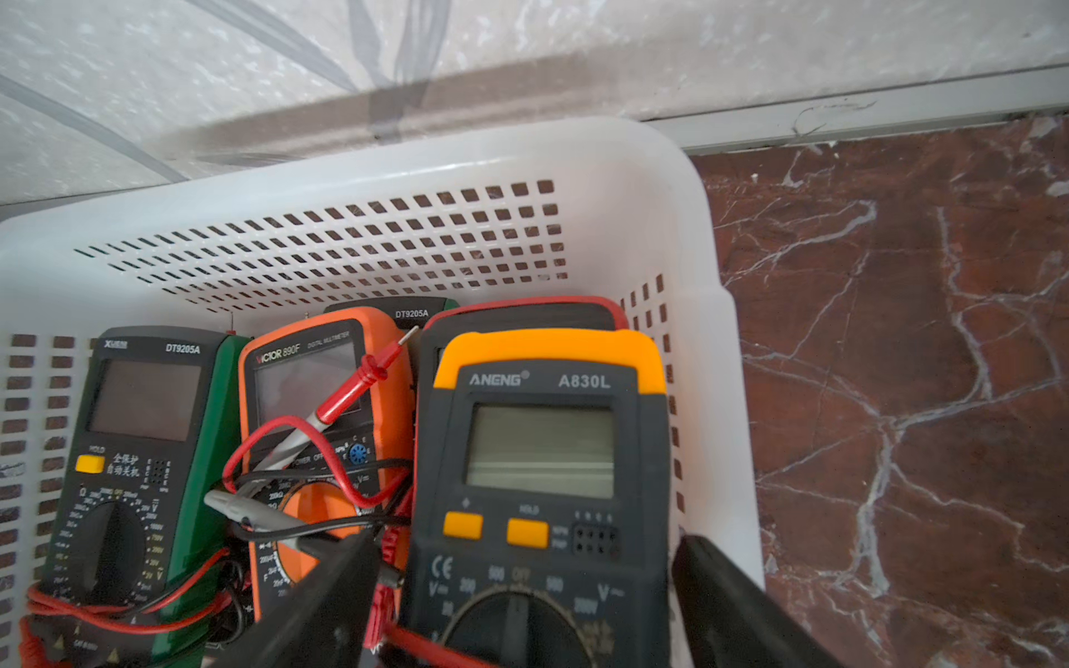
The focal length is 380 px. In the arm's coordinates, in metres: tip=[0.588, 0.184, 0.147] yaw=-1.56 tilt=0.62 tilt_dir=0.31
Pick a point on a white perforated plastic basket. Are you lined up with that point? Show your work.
White perforated plastic basket: at (405, 175)
Spot straight below the gripper: (523, 550)
Error right in the image ≈ -0.055 m
Error up in the image ≈ 0.116 m
Image right, in the arm's axes = (cos(yaw), sin(yaw)) = (cos(-1.56), sin(-1.56)) = (0.011, -1.000)
Image up, in the arm's axes = (-sin(yaw), cos(yaw)) = (1.000, 0.011)
Move = error right × image right + error up × image up = -0.055 × (0.011, -1.000) + 0.116 × (1.000, 0.011) = (0.115, 0.056) m
Target = tip + move = (0.588, 0.184) + (0.115, 0.056) = (0.703, 0.240) m
Distance to move = √(0.115² + 0.056²) = 0.128 m
Lined up (within 0.02 m)? 0.128 ≥ 0.02, so no
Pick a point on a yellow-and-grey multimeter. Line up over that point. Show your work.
Yellow-and-grey multimeter: at (543, 450)
Spot straight below the gripper: (523, 550)
Error right in the image ≈ 0.004 m
Error up in the image ≈ 0.023 m
Image right, in the arm's axes = (cos(yaw), sin(yaw)) = (cos(-1.56), sin(-1.56)) = (0.011, -1.000)
Image up, in the arm's axes = (-sin(yaw), cos(yaw)) = (1.000, 0.011)
Move = error right × image right + error up × image up = 0.004 × (0.011, -1.000) + 0.023 × (1.000, 0.011) = (0.023, -0.004) m
Target = tip + move = (0.588, 0.184) + (0.023, -0.004) = (0.611, 0.180) m
Distance to move = √(0.023² + (-0.004)²) = 0.023 m
Already lined up (within 0.02 m)? 0.023 ≥ 0.02, so no
